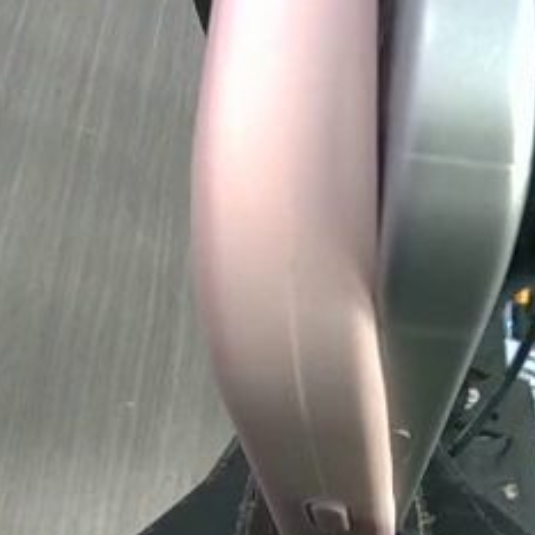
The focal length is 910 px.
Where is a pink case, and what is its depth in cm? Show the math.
Location: (288, 104)
Endpoints: (193, 228), (374, 224)
Span in pixels = sqrt((374 - 193)^2 + (228 - 224)^2) = 181 px
Physical span: about 1.2 cm
Depth = focal length * physical span / span in pixels = 910 * 1.2 / 181 = 6.0 cm
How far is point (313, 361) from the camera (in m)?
0.06
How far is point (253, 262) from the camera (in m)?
0.06
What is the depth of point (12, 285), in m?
0.37
